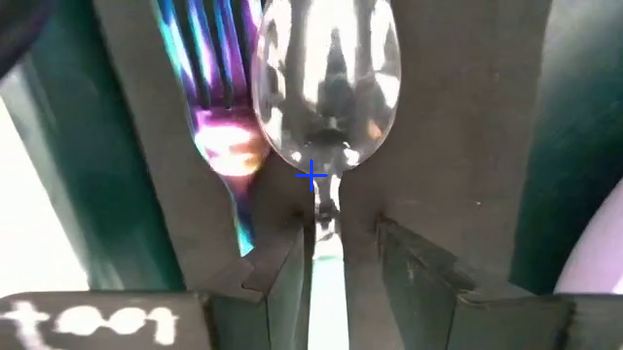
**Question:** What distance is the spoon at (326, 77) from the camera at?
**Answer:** About 3.3 inches.

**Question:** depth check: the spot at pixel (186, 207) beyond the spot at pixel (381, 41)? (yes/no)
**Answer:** Yes.

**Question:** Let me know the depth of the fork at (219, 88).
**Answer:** Estimated at 3.5 inches.

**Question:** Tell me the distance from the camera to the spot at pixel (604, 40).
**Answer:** 3.8 inches from the camera.

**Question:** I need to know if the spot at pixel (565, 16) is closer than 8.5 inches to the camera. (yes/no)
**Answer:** Yes.

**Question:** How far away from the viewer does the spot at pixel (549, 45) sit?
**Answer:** Roughly 3.8 inches from the viewpoint.

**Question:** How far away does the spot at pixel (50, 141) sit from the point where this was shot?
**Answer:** About 3.2 inches.

